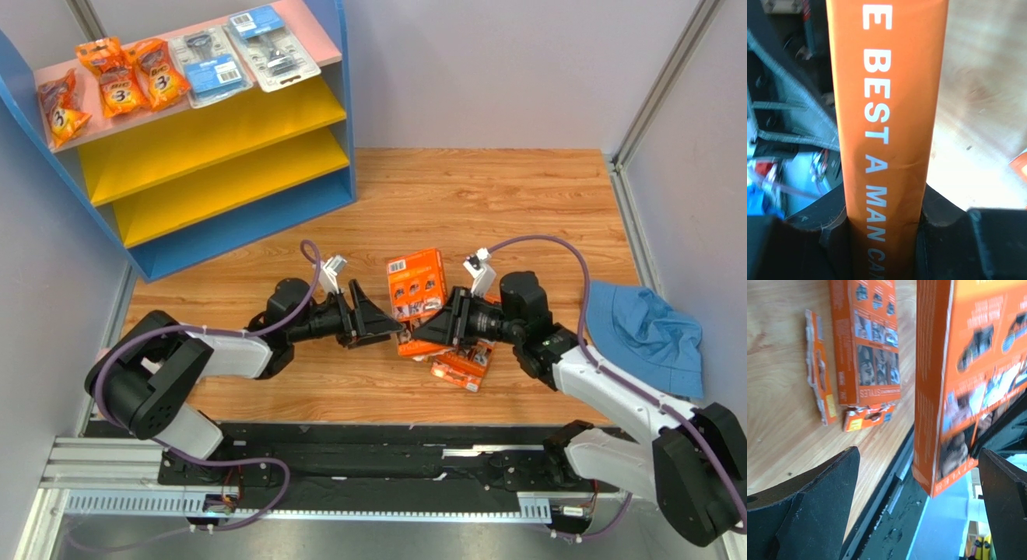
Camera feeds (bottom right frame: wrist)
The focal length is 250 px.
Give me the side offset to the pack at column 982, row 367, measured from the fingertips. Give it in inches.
Right: 1.3 inches.
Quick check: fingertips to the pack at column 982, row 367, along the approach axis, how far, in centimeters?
Approx. 2.4 centimeters.
